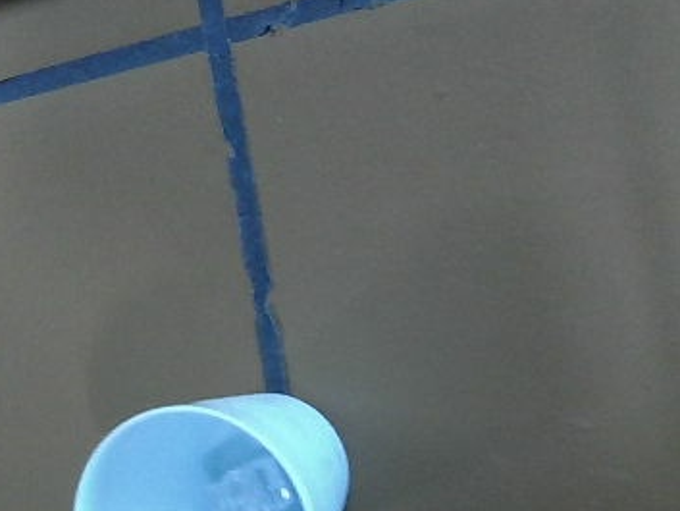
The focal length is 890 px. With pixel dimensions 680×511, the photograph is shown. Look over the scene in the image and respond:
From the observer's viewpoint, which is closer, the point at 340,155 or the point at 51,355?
the point at 340,155

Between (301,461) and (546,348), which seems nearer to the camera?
(301,461)

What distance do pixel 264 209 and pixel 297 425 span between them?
88 millimetres

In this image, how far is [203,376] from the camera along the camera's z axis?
0.345 m

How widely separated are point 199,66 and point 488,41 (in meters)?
0.109

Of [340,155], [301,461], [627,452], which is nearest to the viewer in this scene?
[301,461]

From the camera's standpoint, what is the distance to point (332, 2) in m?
0.330

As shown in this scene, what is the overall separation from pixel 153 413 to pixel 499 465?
129 mm

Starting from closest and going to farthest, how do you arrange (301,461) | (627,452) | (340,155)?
1. (301,461)
2. (627,452)
3. (340,155)

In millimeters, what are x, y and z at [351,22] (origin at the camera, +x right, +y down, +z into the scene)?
(4, -86, 329)

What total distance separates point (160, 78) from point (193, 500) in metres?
0.162

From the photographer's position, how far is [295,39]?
1.095 ft

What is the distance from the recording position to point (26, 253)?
1.187ft

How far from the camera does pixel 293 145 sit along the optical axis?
0.335 meters

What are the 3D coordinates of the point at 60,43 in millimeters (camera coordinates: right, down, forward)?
(-113, -86, 356)

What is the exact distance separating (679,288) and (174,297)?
0.183 metres

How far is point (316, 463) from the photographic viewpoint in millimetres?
281

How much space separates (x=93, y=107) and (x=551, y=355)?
0.657 ft

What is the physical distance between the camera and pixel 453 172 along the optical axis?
0.321 meters

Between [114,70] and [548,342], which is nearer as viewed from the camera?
[548,342]

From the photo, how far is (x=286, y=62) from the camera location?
0.335m

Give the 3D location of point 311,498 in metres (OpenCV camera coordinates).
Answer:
(-0.008, 0.069, 0.253)

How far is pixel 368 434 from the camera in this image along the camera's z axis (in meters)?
0.330
